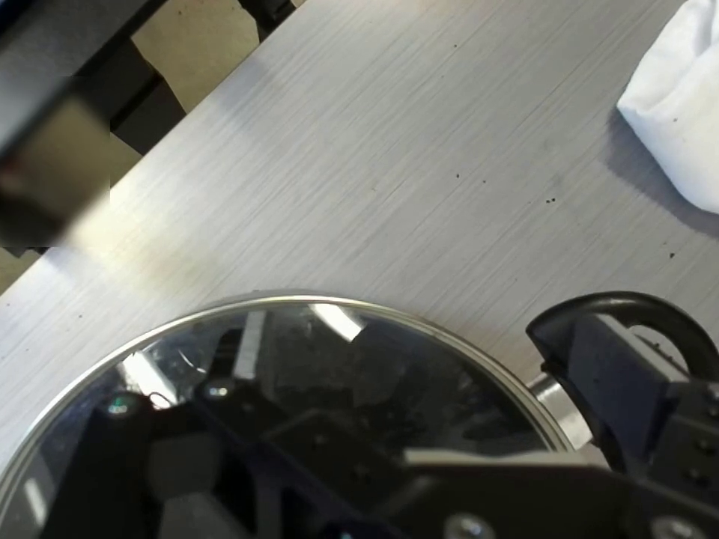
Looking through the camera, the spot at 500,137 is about 13 inches away.
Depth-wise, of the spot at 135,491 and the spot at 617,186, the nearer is the spot at 135,491.
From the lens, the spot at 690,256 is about 14 inches away.
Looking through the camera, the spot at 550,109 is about 13 inches away.
